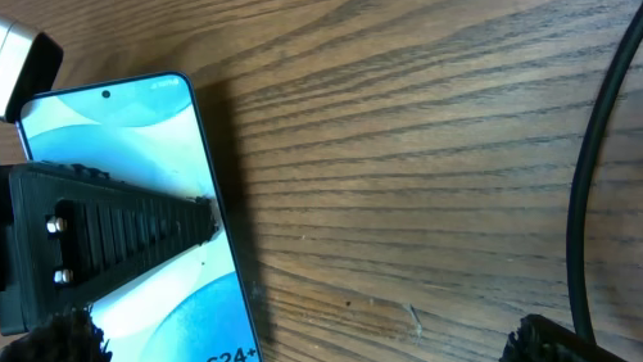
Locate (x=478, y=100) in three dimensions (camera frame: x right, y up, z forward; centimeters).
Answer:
(5.8, 3.0, 15.4)

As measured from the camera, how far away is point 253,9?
0.21 metres

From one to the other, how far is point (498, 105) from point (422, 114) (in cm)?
2.8

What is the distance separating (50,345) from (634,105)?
166 millimetres

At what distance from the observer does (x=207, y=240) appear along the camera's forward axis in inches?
7.79

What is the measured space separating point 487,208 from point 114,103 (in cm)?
16.8

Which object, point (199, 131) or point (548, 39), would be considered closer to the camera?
point (548, 39)

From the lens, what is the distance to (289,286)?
8.49 inches

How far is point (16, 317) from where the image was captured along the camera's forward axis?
0.16 m

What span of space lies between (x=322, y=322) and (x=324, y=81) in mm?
117

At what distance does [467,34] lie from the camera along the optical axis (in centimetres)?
15.3

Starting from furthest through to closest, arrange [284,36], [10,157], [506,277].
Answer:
1. [10,157]
2. [284,36]
3. [506,277]

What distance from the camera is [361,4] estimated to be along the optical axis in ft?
0.57

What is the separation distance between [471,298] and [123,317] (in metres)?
0.16

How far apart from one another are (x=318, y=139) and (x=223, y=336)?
4.25 inches

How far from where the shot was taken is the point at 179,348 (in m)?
0.20

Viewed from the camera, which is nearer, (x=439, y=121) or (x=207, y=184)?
(x=439, y=121)

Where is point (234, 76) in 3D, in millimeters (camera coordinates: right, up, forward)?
(-46, 55, 218)

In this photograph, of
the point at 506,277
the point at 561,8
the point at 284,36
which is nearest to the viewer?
the point at 561,8

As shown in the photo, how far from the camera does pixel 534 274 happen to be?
15.2 centimetres

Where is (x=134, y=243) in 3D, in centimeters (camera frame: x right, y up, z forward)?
(-8.2, -2.7, 18.0)

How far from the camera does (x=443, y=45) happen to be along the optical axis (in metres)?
0.16
